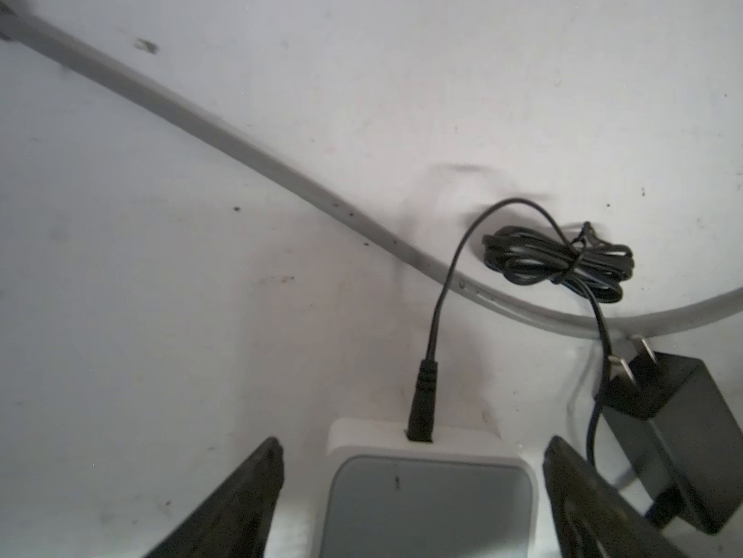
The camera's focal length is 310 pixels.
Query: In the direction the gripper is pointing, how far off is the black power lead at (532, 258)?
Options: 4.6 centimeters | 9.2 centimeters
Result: 4.6 centimeters
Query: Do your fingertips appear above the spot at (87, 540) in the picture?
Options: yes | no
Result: yes
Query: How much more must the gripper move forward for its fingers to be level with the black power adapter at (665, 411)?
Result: 1.6 centimeters
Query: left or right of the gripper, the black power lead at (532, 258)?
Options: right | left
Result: right
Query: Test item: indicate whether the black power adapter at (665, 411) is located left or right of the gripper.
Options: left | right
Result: right
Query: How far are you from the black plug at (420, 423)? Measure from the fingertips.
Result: 1.2 centimeters
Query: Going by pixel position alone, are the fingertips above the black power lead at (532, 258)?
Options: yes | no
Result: no
